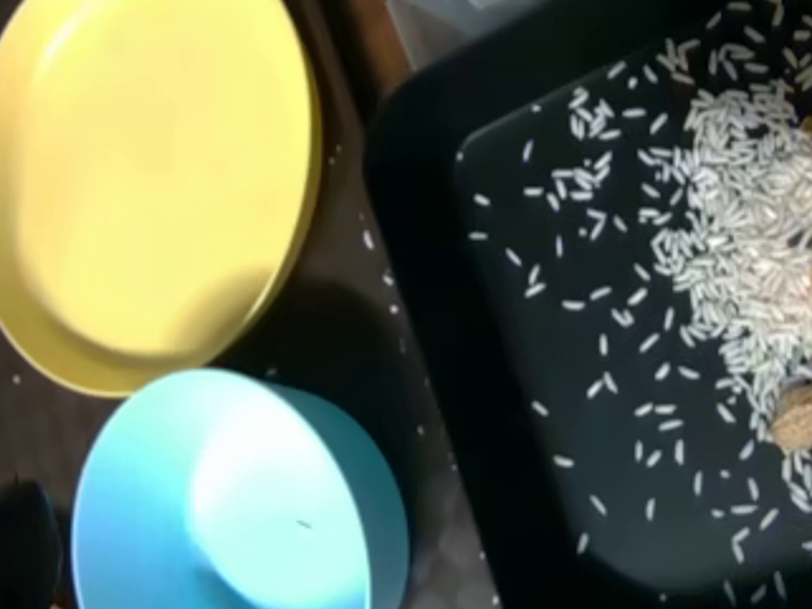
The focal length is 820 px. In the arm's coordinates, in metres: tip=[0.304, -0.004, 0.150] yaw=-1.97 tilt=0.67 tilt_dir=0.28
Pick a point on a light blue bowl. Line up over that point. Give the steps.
Light blue bowl: pixel (241, 519)
Where the gripper would land: (696, 417)
Offset right in the picture: about -0.161 m
Offset up in the picture: about -0.046 m
Picture right, in the arm's axes = (cos(yaw), sin(yaw)) = (cos(-1.97), sin(-1.97)) = (-0.389, -0.921)
Picture up, in the arm's axes = (-sin(yaw), cos(yaw)) = (0.921, -0.389)
Move = offset right * picture right + offset up * picture up = -0.161 * (-0.389, -0.921) + (-0.046) * (0.921, -0.389) = (0.020, 0.166) m
New position = tip + move = (0.304, -0.004) + (0.020, 0.166) = (0.324, 0.162) m
Distance to move = sqrt(0.020^2 + 0.166^2) = 0.167 m
Lined up already (within 0.02 m)? 0.167 >= 0.02, so no
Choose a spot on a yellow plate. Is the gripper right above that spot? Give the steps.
Yellow plate: pixel (145, 145)
Where the gripper would land: (696, 417)
Offset right in the picture: about -0.214 m
Offset up in the picture: about 0.096 m
Picture right, in the arm's axes = (cos(yaw), sin(yaw)) = (cos(-1.97), sin(-1.97)) = (-0.389, -0.921)
Picture up, in the arm's axes = (-sin(yaw), cos(yaw)) = (0.921, -0.389)
Move = offset right * picture right + offset up * picture up = -0.214 * (-0.389, -0.921) + 0.096 * (0.921, -0.389) = (0.172, 0.160) m
New position = tip + move = (0.304, -0.004) + (0.172, 0.160) = (0.476, 0.156) m
Distance to move = sqrt(0.172^2 + 0.160^2) = 0.235 m
Lined up (within 0.02 m)? 0.235 >= 0.02, so no
